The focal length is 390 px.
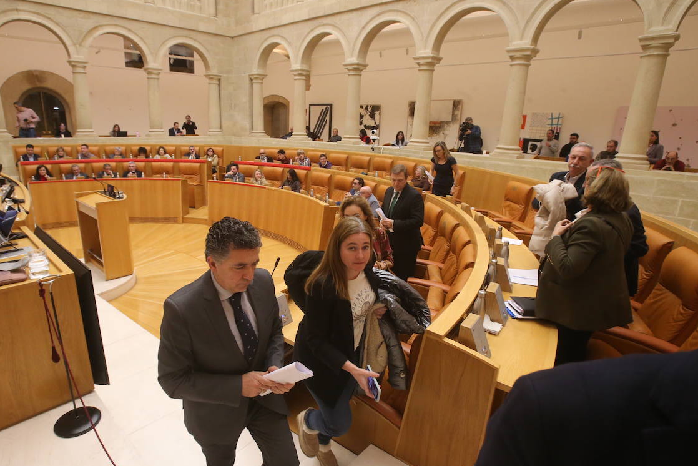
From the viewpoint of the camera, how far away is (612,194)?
6.42 feet

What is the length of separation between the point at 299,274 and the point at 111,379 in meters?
1.94

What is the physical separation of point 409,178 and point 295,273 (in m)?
6.89

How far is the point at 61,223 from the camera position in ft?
23.3

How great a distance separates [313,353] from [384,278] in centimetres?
51

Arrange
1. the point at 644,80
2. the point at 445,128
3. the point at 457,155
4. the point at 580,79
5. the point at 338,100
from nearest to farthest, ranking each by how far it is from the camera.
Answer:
the point at 644,80 < the point at 457,155 < the point at 580,79 < the point at 445,128 < the point at 338,100

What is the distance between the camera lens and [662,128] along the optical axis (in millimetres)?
10043

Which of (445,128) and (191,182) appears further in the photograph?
(445,128)

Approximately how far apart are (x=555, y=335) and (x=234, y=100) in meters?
14.2

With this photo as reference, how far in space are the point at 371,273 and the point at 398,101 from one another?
43.7 ft

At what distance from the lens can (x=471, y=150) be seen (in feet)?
33.1

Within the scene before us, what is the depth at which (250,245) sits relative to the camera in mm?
1506

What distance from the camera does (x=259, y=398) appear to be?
1.82 metres

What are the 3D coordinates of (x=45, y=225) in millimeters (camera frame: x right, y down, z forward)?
(-5641, -131, 6926)

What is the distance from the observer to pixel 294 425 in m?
2.69

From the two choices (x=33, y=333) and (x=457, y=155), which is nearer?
(x=33, y=333)

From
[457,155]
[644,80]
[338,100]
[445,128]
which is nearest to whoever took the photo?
[644,80]

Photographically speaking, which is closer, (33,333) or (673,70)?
(33,333)

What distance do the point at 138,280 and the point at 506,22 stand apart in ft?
28.3

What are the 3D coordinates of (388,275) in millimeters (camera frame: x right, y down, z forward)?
(193, 219, 2026)

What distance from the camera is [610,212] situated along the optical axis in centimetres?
201

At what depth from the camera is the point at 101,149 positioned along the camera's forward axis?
440 inches

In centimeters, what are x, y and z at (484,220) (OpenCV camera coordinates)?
(134, -13, 401)
